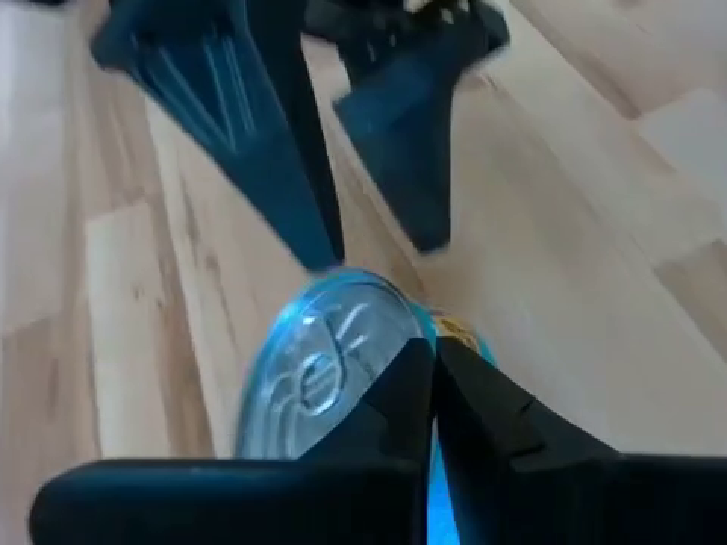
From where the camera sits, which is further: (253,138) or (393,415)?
(253,138)

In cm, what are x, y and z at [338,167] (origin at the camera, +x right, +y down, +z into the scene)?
(-1.2, -5.2, 24.5)

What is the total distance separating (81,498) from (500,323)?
0.555 feet

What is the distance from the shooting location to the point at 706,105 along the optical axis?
21.9 centimetres

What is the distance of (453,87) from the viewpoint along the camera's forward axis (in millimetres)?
171

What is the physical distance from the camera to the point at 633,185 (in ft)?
0.675

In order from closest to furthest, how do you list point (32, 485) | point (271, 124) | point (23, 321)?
point (271, 124)
point (32, 485)
point (23, 321)

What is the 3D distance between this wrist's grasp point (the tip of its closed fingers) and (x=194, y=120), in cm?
8.7

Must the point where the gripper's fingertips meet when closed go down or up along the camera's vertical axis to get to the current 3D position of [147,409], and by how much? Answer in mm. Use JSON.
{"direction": "down", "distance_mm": 35}

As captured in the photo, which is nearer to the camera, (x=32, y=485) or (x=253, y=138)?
(x=253, y=138)

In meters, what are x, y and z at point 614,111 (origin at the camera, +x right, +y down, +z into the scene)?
(0.120, -0.077, 0.228)

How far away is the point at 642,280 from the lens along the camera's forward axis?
0.185 m

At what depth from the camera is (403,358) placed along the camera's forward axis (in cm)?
9.2

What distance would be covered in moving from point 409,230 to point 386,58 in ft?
0.204

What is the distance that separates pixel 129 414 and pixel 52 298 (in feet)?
0.261

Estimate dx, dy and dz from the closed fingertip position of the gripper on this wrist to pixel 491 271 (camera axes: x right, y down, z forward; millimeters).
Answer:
(37, -20, 91)

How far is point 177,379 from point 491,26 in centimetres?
18.6

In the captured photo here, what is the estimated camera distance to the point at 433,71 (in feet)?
0.538

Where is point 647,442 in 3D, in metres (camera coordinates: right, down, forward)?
(0.095, 0.057, 0.157)

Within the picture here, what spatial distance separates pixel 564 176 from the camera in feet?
0.707

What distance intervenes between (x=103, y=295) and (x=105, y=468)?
0.224 meters

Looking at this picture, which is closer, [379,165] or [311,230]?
[311,230]

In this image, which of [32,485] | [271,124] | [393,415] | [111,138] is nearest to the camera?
[393,415]

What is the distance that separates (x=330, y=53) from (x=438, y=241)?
0.179 meters

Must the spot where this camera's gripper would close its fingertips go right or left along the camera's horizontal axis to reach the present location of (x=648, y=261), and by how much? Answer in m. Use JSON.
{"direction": "right", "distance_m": 0.097}

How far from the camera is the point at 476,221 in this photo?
0.213 m

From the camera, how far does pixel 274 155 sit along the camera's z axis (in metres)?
0.120
